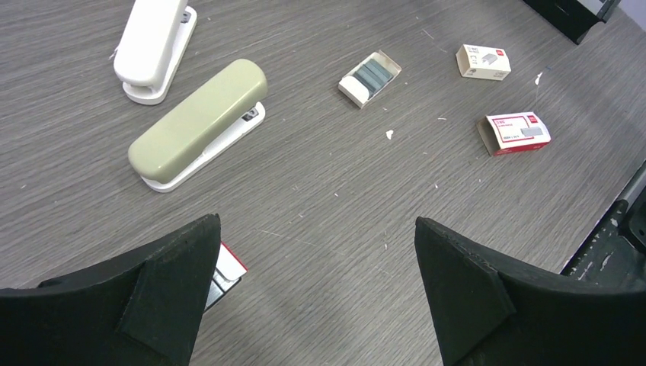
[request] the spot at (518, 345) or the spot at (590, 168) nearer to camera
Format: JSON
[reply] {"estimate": "spot at (518, 345)"}
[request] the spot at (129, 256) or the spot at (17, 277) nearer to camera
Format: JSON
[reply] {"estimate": "spot at (129, 256)"}
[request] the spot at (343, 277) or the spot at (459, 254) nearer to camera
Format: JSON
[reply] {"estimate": "spot at (459, 254)"}
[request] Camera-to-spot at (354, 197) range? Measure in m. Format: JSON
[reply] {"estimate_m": 0.269}
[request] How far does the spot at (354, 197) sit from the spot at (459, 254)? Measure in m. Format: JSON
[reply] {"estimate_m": 0.169}
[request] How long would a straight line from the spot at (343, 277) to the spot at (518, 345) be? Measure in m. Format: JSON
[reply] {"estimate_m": 0.175}
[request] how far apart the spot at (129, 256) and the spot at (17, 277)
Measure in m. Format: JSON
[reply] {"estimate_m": 0.160}
